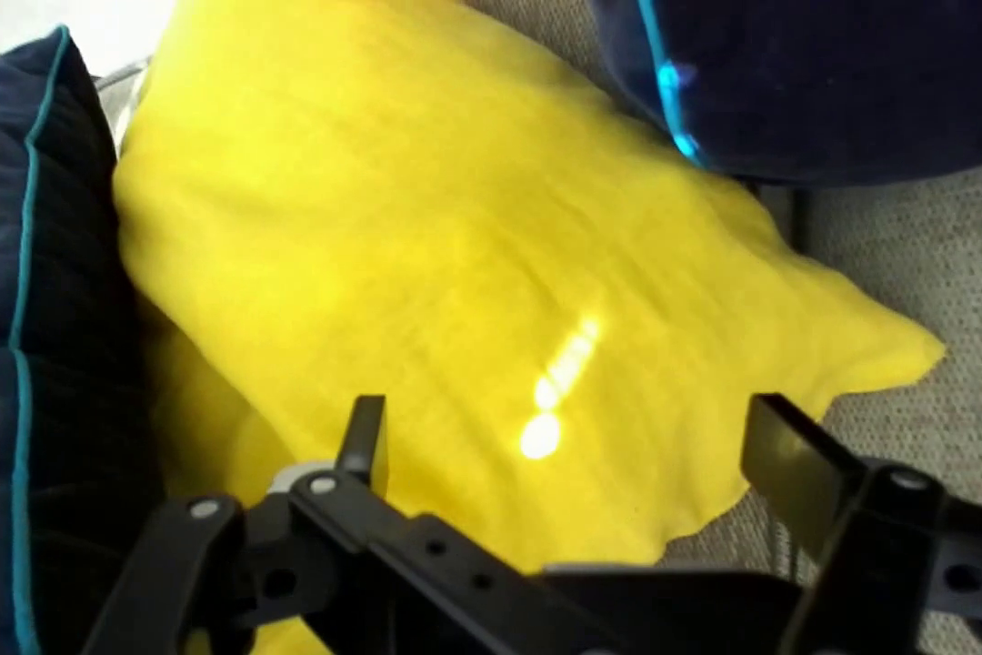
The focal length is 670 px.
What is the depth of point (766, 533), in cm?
30.0
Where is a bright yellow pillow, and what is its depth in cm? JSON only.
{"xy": [421, 235], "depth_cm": 22.1}
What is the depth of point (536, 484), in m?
0.218
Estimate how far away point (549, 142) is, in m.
0.236
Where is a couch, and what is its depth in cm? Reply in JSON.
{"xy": [922, 237], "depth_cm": 26.7}
